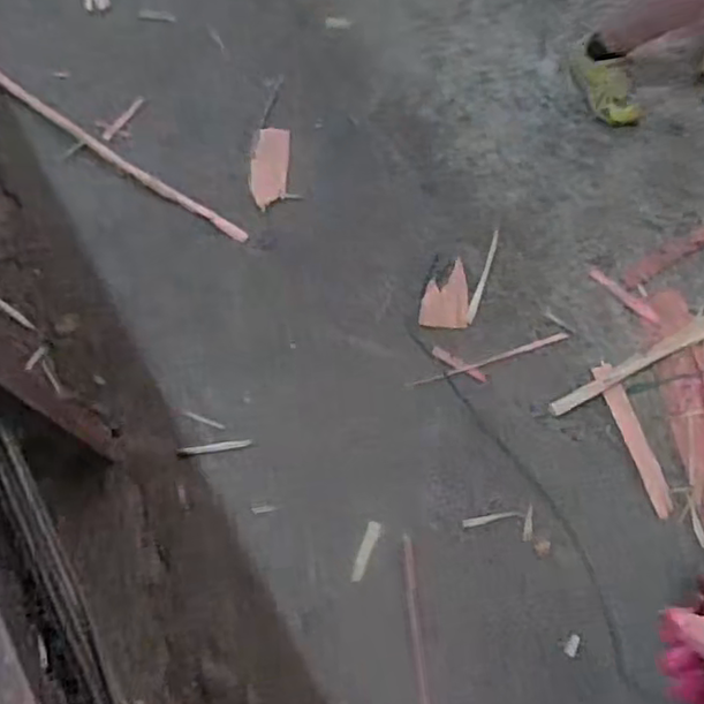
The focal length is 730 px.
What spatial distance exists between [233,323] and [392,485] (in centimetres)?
50.4

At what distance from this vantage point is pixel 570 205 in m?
1.654

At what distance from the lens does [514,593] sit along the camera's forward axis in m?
1.378

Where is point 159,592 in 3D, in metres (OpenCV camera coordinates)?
(-0.346, 0.457, 1.452)

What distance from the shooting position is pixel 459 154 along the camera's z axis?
1.729 m

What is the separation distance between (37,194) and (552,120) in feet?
4.023

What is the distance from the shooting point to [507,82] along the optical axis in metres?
1.807

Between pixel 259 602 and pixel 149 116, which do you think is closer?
pixel 259 602

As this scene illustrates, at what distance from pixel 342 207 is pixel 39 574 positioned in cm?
101.3

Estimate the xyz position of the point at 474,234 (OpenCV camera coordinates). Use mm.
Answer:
(289, -266, 1647)

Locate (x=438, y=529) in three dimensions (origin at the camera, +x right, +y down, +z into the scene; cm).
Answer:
(18.2, 35.5, 143.9)

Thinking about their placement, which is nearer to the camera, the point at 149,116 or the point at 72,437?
the point at 72,437

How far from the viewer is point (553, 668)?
1323mm

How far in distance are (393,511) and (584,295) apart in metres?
0.656

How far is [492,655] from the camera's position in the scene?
1.348 m

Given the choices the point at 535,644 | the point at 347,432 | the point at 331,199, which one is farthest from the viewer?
the point at 331,199

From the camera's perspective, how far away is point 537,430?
4.864 feet

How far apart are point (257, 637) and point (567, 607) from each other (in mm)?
587

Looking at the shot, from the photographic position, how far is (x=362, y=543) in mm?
1447

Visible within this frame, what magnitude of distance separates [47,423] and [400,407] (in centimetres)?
68.1

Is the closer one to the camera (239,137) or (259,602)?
(259,602)

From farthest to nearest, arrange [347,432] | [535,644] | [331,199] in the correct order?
[331,199]
[347,432]
[535,644]

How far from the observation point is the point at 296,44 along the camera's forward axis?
1.975 metres
